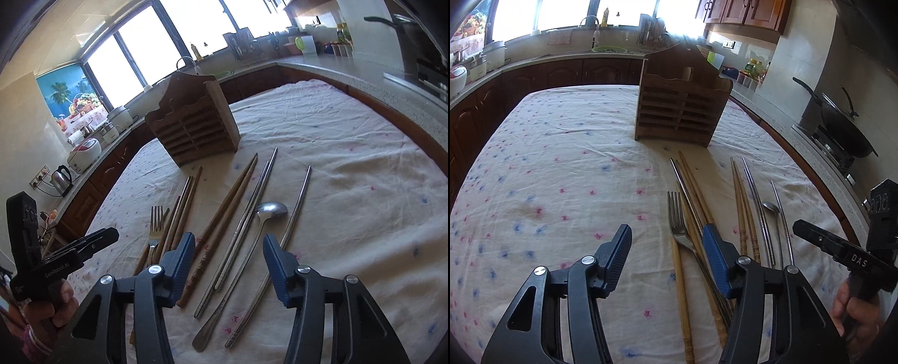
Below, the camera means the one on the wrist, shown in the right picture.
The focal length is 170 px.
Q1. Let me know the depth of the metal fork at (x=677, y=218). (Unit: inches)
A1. 7.7 inches

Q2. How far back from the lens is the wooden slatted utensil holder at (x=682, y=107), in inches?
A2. 10.2 inches

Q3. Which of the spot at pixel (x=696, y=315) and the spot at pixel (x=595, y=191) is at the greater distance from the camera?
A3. the spot at pixel (x=595, y=191)

